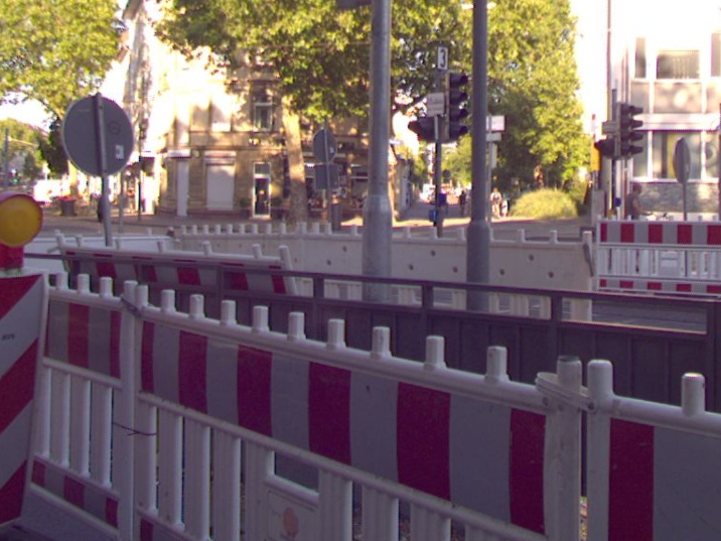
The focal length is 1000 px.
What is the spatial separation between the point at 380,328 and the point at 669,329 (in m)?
3.24

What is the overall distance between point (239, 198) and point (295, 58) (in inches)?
662

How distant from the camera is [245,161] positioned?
53.7m

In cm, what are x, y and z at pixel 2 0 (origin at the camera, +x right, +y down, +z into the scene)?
(-2086, -1530, 5822)

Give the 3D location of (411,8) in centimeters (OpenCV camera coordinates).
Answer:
(191, -950, 3675)

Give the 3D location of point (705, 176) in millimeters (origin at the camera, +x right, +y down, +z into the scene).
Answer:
(13048, -3418, 37381)

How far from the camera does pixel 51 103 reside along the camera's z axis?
60610 millimetres

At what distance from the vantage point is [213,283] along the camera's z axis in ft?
19.3

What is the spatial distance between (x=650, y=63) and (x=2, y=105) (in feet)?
137

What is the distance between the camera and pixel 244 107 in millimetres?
53528

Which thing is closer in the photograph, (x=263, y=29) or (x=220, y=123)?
(x=263, y=29)

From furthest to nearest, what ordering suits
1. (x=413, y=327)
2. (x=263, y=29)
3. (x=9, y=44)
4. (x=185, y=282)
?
(x=9, y=44) → (x=263, y=29) → (x=413, y=327) → (x=185, y=282)

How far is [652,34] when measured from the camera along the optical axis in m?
37.2

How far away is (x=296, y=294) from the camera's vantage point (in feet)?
17.5

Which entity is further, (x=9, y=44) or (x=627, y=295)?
(x=9, y=44)

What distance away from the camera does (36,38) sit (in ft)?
191

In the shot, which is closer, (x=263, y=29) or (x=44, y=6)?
(x=263, y=29)

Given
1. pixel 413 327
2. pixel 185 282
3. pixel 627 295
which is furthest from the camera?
pixel 413 327

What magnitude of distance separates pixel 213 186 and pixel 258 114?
4482 mm

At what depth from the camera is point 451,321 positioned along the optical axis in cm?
660

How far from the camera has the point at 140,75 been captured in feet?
242

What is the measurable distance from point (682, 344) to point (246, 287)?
598 cm

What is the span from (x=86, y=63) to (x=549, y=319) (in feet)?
186
